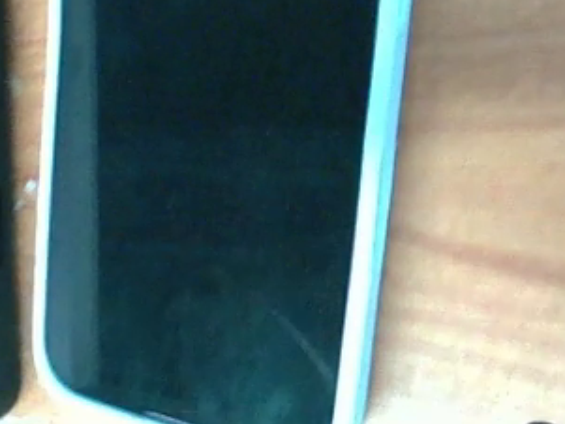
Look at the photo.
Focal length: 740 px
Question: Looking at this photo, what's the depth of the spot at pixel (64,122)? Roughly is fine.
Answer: 6 in

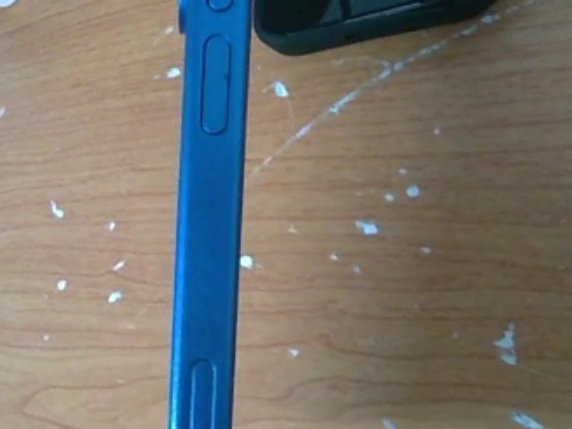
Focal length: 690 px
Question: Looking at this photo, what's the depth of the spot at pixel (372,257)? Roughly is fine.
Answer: 8 in

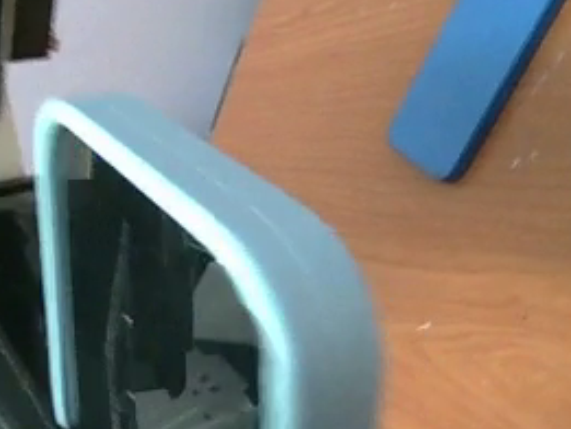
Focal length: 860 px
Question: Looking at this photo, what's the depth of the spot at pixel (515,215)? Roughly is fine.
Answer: 14 in

